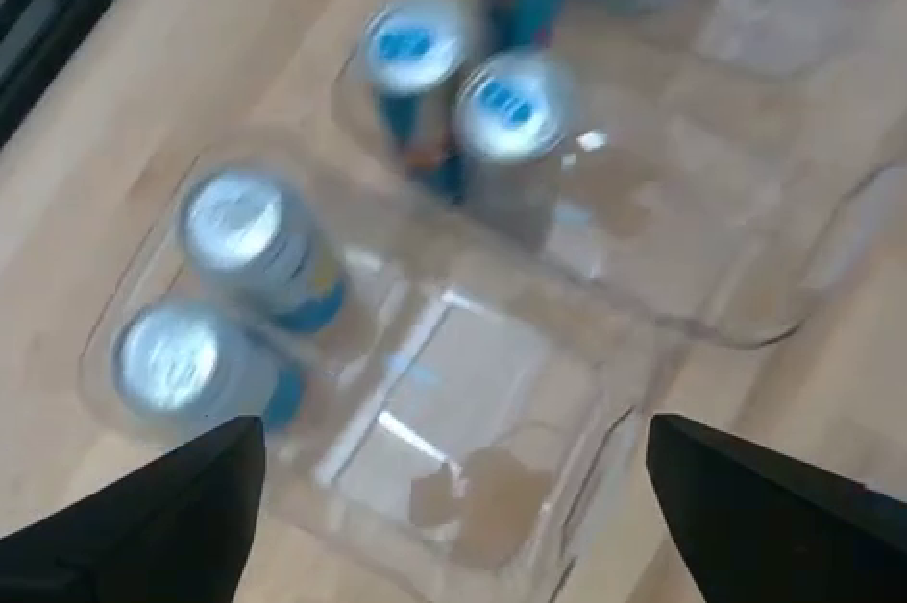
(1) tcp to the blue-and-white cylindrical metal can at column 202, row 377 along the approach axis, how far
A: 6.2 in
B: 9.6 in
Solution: A
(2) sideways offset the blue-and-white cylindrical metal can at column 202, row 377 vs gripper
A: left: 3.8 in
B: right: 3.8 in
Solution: A
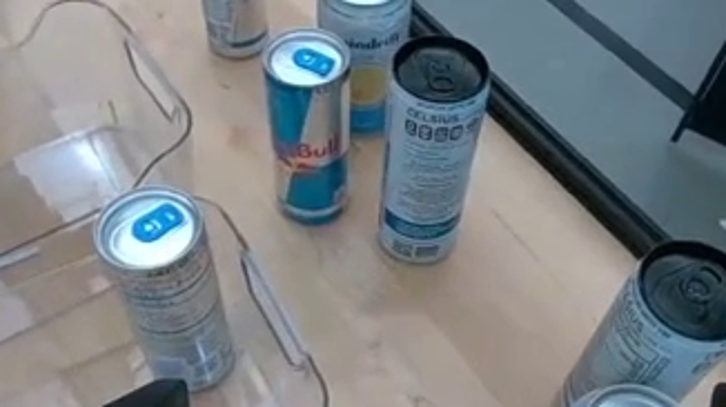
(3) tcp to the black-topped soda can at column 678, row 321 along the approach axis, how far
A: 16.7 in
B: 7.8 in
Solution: B
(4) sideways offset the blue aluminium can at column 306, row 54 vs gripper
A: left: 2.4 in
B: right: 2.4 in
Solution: A
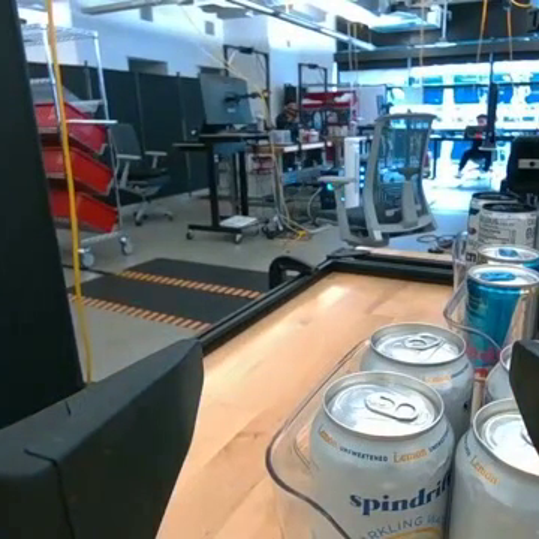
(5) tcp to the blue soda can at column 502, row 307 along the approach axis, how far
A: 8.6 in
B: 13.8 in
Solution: A
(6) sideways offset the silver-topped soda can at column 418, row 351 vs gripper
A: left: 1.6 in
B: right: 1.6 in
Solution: B
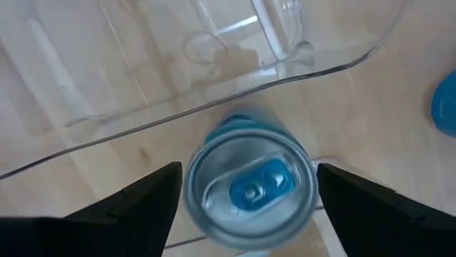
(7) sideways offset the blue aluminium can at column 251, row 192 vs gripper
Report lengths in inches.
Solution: left: 0.1 in
